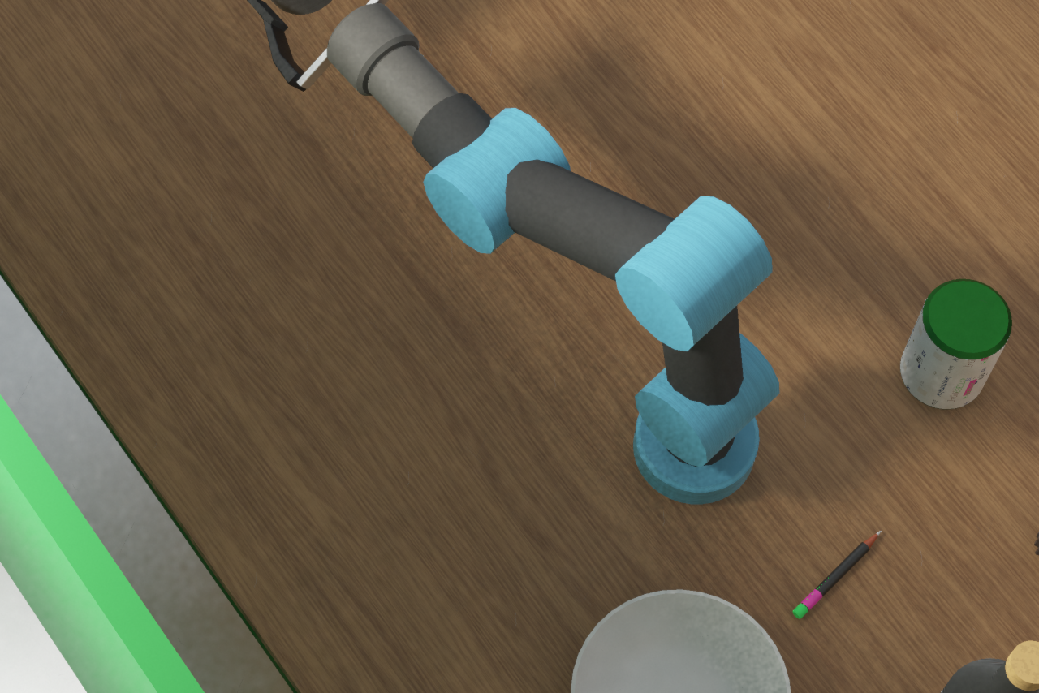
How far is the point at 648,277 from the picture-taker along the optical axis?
155.9cm

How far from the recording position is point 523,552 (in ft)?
5.907

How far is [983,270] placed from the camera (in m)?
1.924

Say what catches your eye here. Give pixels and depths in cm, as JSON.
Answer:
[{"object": "pen", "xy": [834, 577], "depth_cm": 178.8}]

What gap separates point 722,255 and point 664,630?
1.151 feet

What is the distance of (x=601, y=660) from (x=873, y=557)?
0.252 m

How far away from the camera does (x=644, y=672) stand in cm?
175.4

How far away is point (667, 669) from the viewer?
5.761 feet

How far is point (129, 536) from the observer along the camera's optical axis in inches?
98.73

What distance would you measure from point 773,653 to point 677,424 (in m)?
0.198

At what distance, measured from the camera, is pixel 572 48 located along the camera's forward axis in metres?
2.013

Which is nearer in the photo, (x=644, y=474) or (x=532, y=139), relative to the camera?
(x=532, y=139)

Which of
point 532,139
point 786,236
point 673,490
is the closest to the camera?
point 532,139

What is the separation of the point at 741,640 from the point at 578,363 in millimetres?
289

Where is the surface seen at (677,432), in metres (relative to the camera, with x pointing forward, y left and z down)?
(1.722, -0.126, 0.069)

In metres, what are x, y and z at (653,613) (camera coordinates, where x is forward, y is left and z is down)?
(1.747, -0.108, 0.215)

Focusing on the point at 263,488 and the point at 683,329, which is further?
the point at 263,488

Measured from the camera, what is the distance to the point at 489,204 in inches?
65.16
